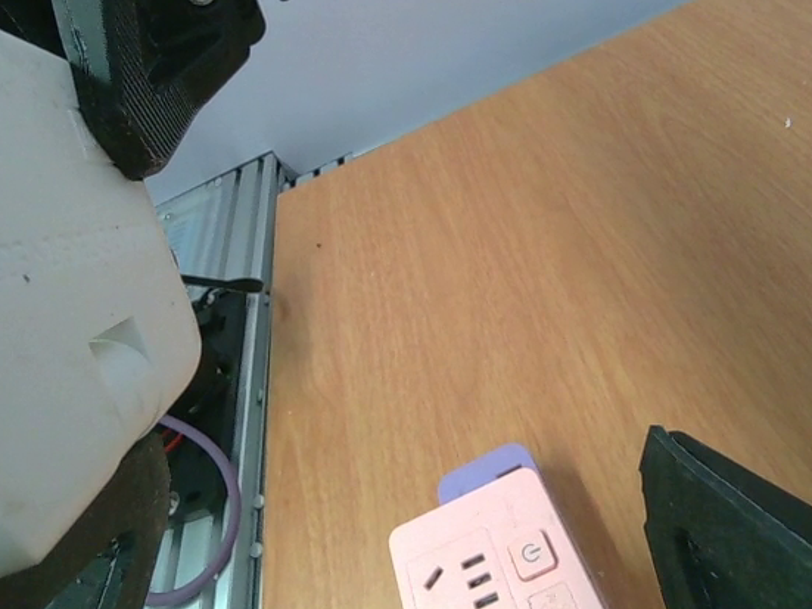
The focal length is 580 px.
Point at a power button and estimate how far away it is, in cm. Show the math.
Location: (532, 556)
Edges: (512, 564), (550, 547)
Size in the image = sqrt((550 - 512)^2 + (564 - 547)^2) = 42 px
True size ≈ 1.3 cm
Distance from the camera = focal length * true size / size in the image = 580 * 1.3 / 42 = 18.0 cm
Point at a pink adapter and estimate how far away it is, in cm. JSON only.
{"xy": [494, 553], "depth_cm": 18.7}
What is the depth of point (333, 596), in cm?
29.3
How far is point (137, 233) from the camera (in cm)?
9.0
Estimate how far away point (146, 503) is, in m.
0.087
